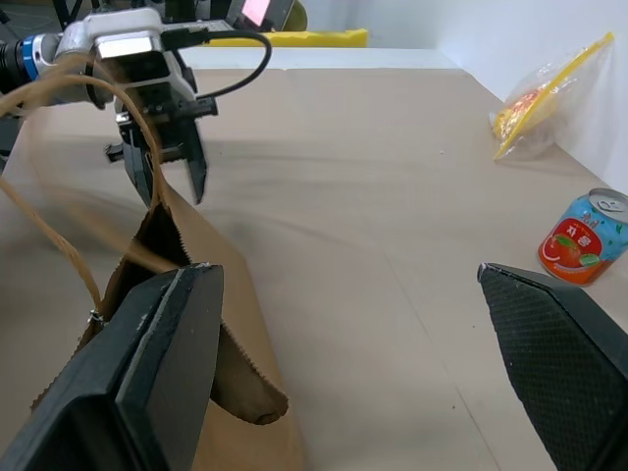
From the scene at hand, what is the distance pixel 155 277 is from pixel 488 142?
58.0 cm

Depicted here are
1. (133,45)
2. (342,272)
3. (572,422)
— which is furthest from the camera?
(342,272)

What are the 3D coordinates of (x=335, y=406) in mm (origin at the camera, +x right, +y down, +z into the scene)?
(19, 123, 277)

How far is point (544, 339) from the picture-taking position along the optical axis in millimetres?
76

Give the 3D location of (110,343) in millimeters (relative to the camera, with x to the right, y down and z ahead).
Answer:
(-32, 18, 62)

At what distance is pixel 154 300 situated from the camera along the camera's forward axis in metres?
0.072

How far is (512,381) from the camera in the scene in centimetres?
8.8

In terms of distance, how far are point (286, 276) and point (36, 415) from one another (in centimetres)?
30.9

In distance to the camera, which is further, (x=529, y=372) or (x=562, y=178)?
(x=562, y=178)

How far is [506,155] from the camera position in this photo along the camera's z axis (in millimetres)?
544

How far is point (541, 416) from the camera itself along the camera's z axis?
7.7cm

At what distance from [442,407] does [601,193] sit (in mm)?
250

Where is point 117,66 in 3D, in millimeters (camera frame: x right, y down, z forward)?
(-132, -116, 263)

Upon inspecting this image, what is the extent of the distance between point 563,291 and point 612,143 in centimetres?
57.3

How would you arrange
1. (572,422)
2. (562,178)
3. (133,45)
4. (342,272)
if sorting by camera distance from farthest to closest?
(562,178)
(342,272)
(133,45)
(572,422)

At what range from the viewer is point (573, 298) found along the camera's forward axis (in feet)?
0.238

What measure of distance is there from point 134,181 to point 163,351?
0.290m

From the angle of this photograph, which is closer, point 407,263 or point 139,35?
point 139,35

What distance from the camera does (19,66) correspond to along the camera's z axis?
0.321m

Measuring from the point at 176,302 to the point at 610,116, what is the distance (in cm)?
62.9

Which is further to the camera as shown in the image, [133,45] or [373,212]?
[373,212]

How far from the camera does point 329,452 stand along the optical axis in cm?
25.3

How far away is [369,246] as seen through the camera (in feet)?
1.310
